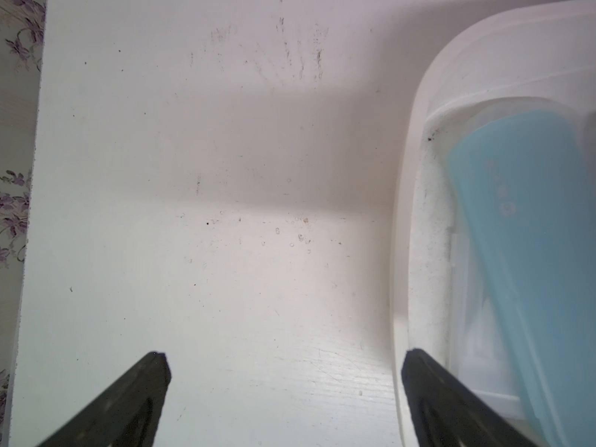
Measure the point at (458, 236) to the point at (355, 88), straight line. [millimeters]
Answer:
About 147mm.
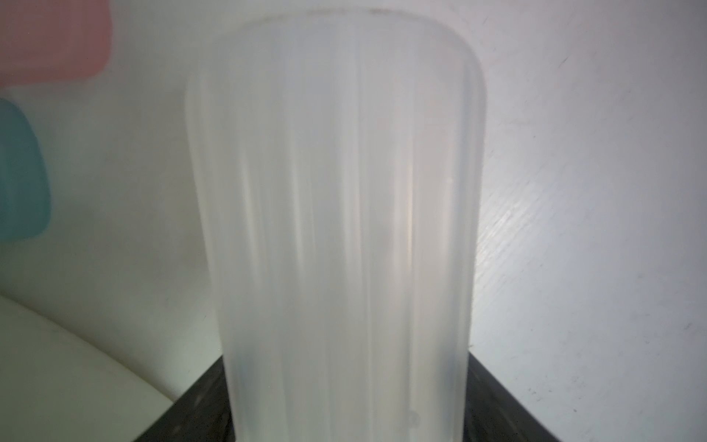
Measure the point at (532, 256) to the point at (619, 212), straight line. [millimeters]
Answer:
About 45mm.
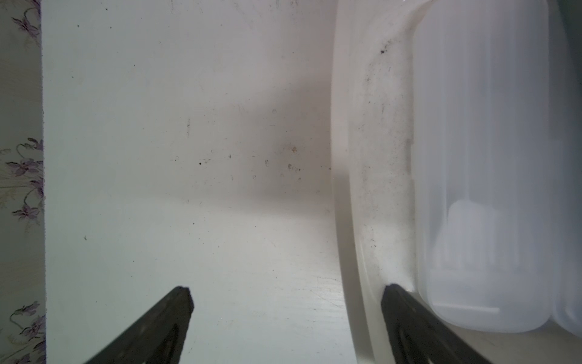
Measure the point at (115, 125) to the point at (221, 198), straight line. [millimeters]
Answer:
About 141mm.
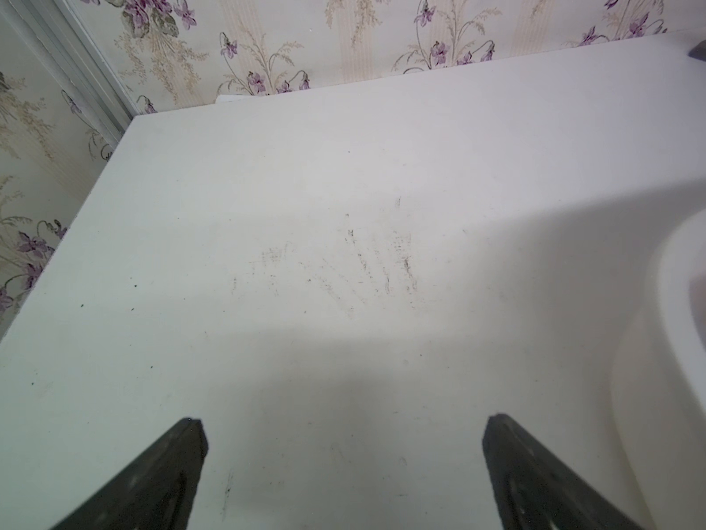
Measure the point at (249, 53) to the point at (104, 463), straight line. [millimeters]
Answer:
About 383mm.
